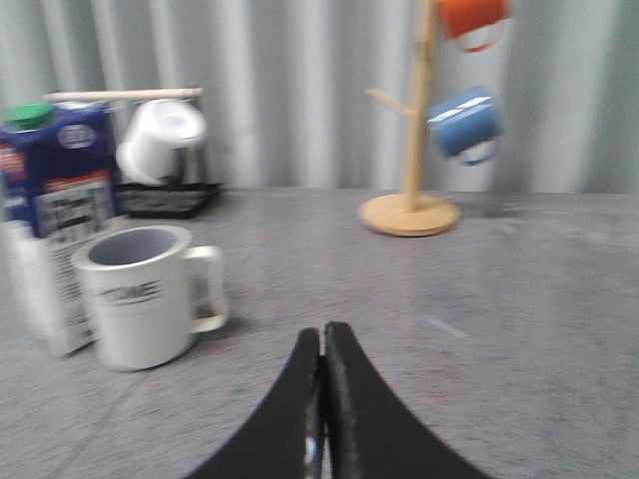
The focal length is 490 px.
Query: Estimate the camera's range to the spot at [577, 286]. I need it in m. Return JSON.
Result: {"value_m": 0.496}
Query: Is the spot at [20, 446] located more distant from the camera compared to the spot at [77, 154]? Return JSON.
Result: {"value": false}
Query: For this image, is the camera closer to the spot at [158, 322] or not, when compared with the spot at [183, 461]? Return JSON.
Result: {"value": false}
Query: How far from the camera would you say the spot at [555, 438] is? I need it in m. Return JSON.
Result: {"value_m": 0.322}
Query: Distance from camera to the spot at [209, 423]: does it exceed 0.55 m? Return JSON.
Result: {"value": false}
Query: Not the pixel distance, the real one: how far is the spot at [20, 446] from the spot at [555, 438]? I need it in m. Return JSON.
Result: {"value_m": 0.358}
